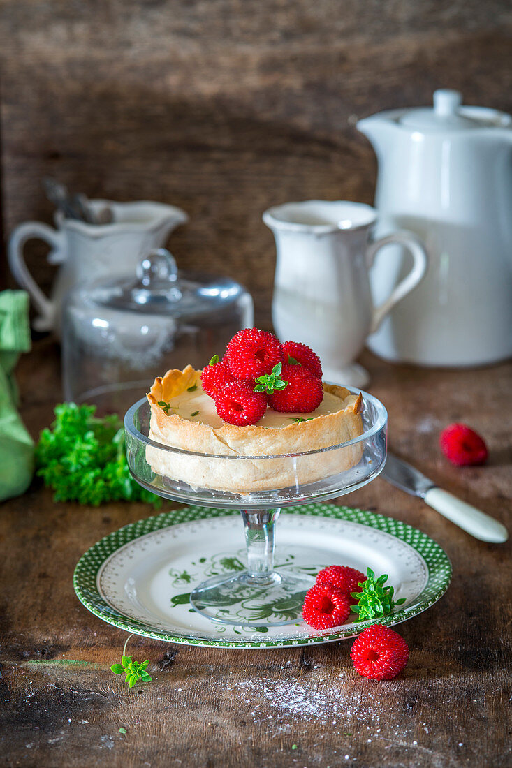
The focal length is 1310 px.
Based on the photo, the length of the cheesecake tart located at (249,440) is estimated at 9.7 centimeters.
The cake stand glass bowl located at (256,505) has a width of 11.0 centimeters.
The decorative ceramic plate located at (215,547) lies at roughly 69.3 centimeters from the camera.
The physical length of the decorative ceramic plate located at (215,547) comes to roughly 19.3 centimeters.
